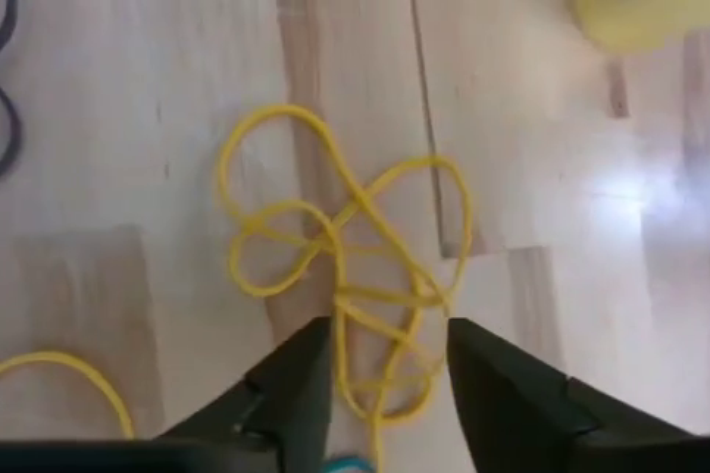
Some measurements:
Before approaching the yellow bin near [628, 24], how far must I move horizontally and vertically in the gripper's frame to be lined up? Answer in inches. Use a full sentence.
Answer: Aligning the claw with the yellow bin near [628, 24] in the end effector's frame takes 3.2 inches right and 2.9 inches up.
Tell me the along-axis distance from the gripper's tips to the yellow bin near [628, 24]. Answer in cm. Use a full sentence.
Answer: Counting only the direction the gripper points, the yellow bin near [628, 24] is ahead of the jaw tips by 8.2 centimetres.
